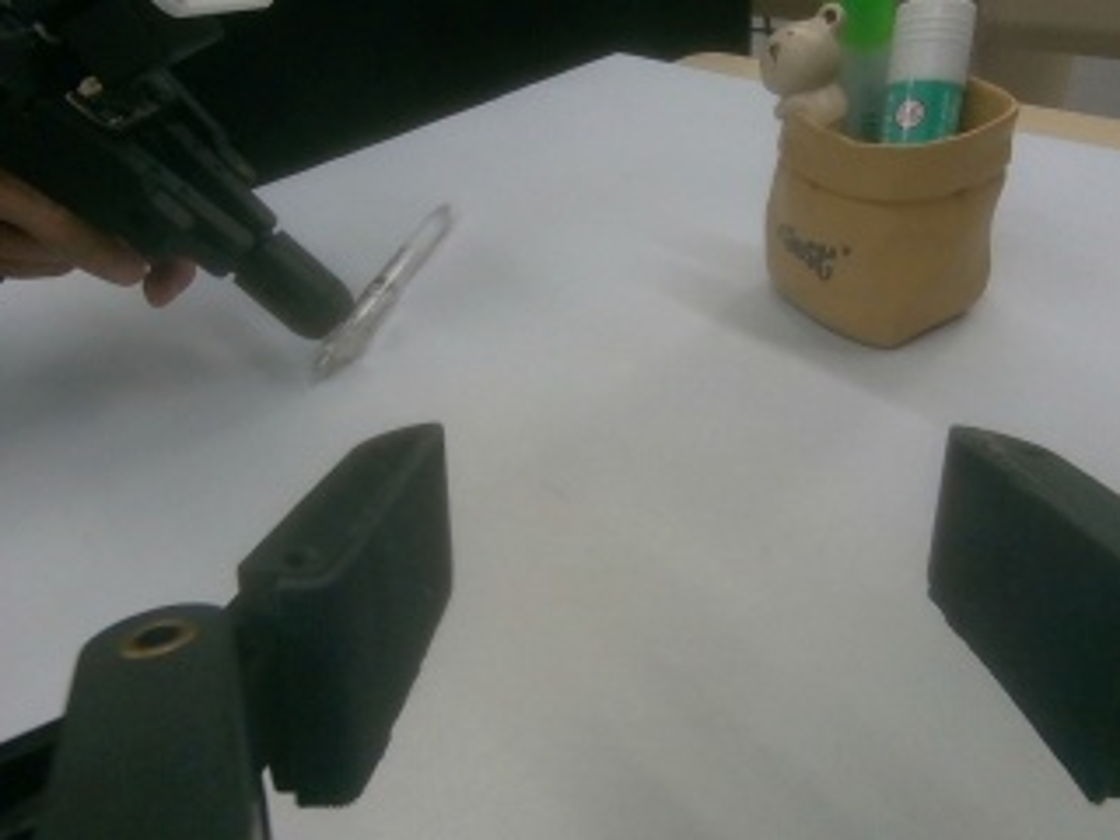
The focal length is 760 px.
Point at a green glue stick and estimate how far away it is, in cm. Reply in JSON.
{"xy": [873, 47], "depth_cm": 26.2}
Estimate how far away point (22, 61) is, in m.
0.23
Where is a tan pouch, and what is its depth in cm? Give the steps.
Location: (876, 208)
Edges: (775, 185), (988, 224)
Span in pixels = √((988 - 775)² + (224 - 185)²) = 217 px
Real span ≈ 7.4 cm
Depth = focal length · real span / span in pixels = 760 · 7.4 / 217 = 25.9 cm
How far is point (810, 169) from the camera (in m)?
0.26
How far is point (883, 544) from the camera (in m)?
0.21
